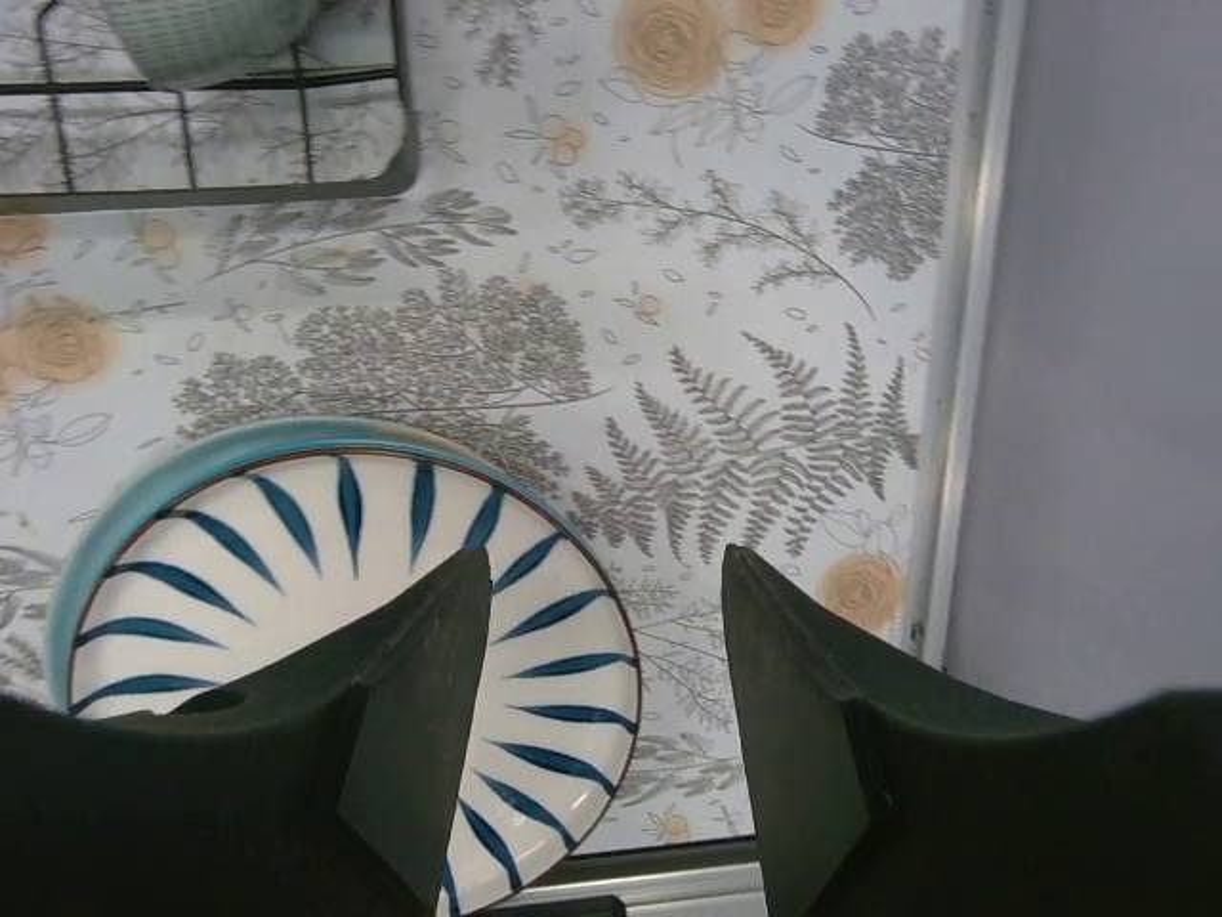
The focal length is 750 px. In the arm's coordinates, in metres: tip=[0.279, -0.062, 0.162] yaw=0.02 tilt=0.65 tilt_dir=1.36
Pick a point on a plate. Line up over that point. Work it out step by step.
Plate: pixel (277, 530)
Spot straight below the gripper: (543, 426)
Offset right in the image ≈ -0.096 m
Offset up in the image ≈ -0.029 m
Image right, in the arm's axes = (cos(yaw), sin(yaw)) = (cos(0.02), sin(0.02)) = (1.000, 0.020)
Image up, in the arm's axes = (-sin(yaw), cos(yaw)) = (-0.020, 1.000)
Move = offset right × image right + offset up × image up = -0.096 × (1.000, 0.020) + (-0.029) × (-0.020, 1.000) = (-0.095, -0.031) m
Target = tip + move = (0.279, -0.062) + (-0.095, -0.031) = (0.184, -0.093) m
Length of the move = √((-0.095)² + (-0.031)²) = 0.100 m
Lined up to begin with (within 0.02 m)? 0.100 ≥ 0.02, so no
